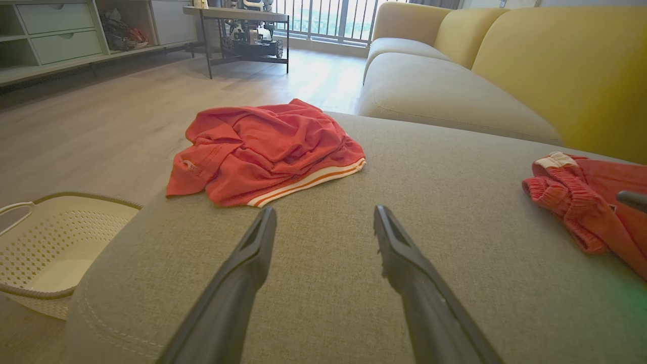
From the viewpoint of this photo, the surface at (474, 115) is 685 millimetres away.
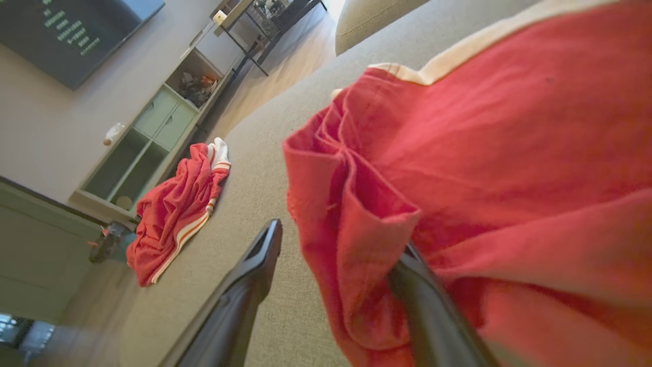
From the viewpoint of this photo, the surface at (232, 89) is 2335 millimetres away.
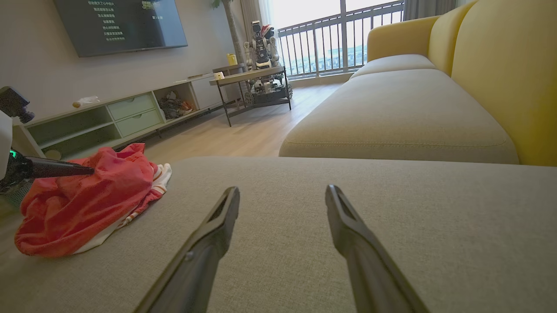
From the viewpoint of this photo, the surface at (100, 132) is 1739 millimetres away.
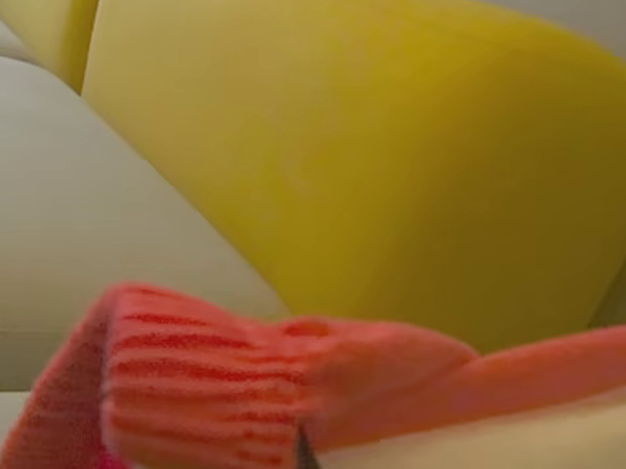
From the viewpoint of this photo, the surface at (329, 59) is 894 millimetres away.
